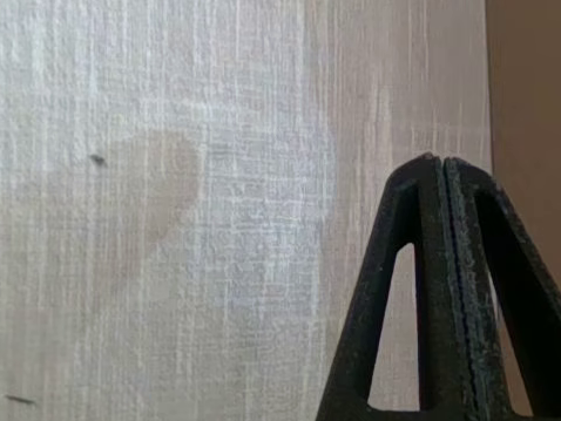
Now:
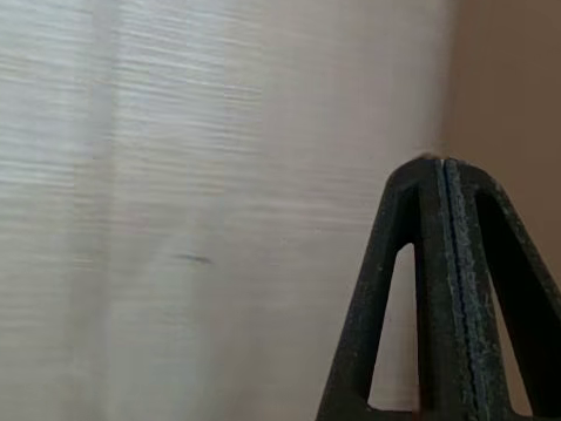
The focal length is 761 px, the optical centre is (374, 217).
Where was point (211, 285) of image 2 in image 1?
[117, 199]
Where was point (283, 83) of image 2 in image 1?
out of view
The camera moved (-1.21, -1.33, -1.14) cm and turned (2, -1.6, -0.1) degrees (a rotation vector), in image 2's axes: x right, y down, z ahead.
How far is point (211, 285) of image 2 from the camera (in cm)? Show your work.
In image 1: (117, 199)
Lens distortion: small
With the camera's turn undone = (117, 199) rotated by (-2, 1.6, 0.1) degrees = (141, 225)
Shift in x = 141 - 211 = -70 px
Pixels from centre = 141 - 374 = -233 px
Depth = (focal length · move right - pixels from centre · move ahead) / shift = (761 · (-1.21) - (-233) · (-1.14)) / (-70) = (-920.81 - 265.62) / (-70) = -1186.43 / (-70) = 16.9 cm
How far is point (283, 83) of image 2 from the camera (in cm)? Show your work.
In image 1: out of view, so can't triangulate
Estimated depth ≈ 17.3 cm
